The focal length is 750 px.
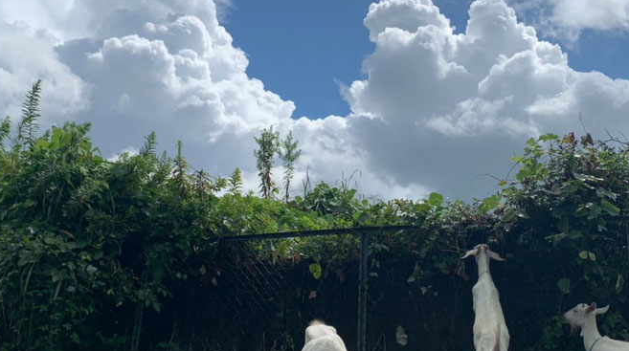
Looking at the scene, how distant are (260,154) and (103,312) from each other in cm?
1107

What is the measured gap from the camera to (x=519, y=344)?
656 cm

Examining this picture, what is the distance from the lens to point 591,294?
6397 mm

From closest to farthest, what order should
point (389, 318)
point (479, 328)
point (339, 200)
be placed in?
point (479, 328) → point (389, 318) → point (339, 200)

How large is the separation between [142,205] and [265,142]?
10827 millimetres

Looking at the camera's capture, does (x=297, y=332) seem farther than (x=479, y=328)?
Yes

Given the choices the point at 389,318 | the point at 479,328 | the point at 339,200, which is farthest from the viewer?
the point at 339,200

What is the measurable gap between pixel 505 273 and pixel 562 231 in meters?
0.70

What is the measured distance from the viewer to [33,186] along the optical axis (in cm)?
828

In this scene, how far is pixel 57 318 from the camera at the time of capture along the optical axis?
758cm

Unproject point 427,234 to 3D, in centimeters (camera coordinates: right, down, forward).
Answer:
(108, 57, 707)

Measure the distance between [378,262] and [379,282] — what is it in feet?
0.65

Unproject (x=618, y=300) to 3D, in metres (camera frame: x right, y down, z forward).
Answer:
(2.65, 1.09, 6.33)

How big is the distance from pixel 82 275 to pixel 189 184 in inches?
61.2

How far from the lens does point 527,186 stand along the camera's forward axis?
6.73m

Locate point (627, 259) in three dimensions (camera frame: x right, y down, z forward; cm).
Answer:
(270, 73, 628)

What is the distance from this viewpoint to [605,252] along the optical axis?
21.0 ft

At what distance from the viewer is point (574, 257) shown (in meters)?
6.48

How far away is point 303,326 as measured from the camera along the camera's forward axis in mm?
7523

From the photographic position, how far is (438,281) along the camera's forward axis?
22.9 feet

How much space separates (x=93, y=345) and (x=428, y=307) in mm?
3720

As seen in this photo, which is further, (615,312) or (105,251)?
(105,251)
